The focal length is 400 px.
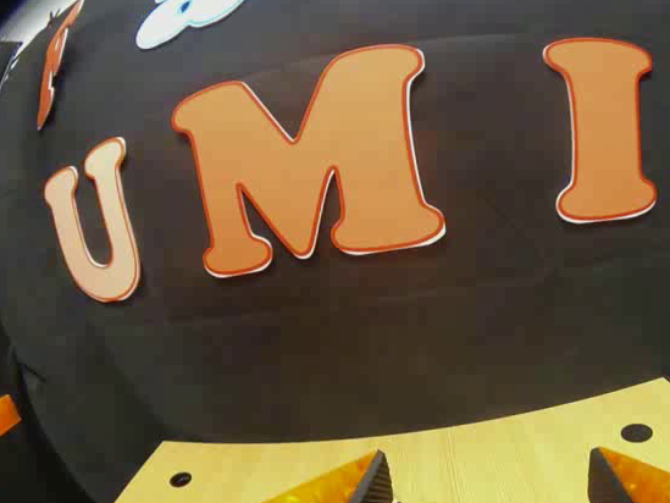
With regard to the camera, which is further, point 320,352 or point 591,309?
point 320,352

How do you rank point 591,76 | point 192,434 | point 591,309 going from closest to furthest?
point 591,76, point 591,309, point 192,434

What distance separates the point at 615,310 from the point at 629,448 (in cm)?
24.8

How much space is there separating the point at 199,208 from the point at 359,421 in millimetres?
475

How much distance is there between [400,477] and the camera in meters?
0.501

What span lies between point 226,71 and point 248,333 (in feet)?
1.479

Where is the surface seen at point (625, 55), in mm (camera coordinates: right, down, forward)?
(368, -340, 380)

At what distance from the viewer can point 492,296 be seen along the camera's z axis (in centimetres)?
51.4

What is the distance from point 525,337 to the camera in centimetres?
52.3

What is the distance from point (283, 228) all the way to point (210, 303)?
0.640 ft

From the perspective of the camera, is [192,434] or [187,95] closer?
[187,95]

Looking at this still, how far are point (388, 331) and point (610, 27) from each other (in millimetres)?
618

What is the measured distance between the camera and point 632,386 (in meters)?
0.503

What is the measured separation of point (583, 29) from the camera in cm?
38.8

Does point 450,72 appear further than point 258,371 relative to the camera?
No

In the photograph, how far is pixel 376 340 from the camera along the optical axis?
0.574 m

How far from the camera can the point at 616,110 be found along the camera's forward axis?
0.403 meters

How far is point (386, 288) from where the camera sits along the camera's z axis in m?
0.544

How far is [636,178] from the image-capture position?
0.418 metres

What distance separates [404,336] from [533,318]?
19.7 cm

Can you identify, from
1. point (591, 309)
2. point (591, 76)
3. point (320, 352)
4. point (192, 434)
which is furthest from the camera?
point (192, 434)

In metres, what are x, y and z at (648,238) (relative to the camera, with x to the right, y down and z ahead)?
(0.447, -0.033, 0.436)

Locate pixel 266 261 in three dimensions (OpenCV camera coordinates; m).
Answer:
(-0.101, 0.015, 0.567)
